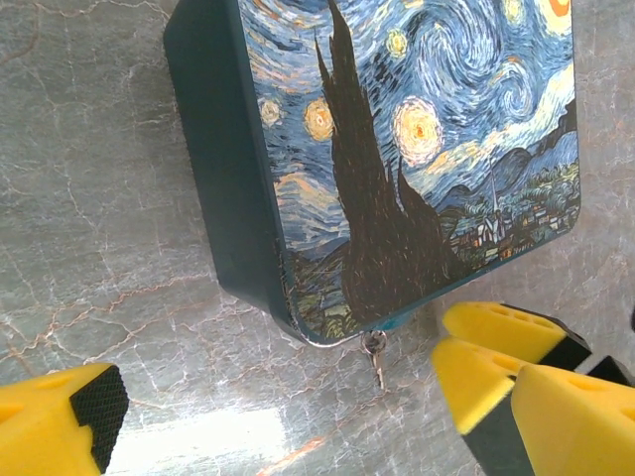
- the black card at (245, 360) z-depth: No black card in view.
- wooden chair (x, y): Not found.
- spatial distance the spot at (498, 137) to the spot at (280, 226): 4 inches.
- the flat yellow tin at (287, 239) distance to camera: Flat yellow tin not found.
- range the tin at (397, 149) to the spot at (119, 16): 5 inches.
